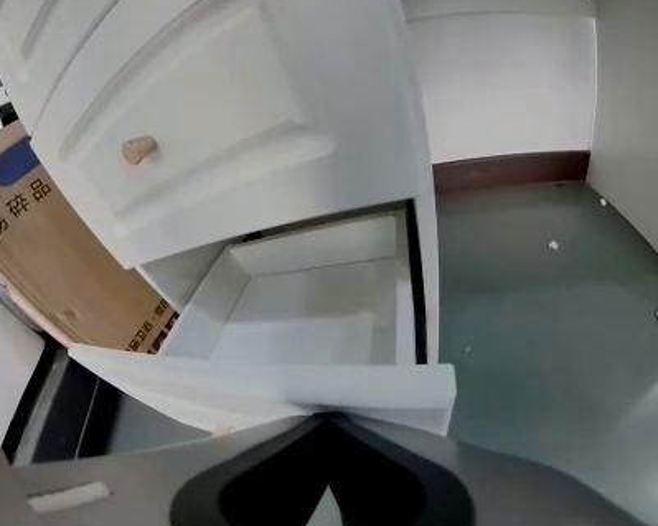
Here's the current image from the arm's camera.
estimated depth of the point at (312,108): 14.5 cm
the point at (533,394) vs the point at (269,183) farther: The point at (533,394)
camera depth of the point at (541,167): 60.0 cm
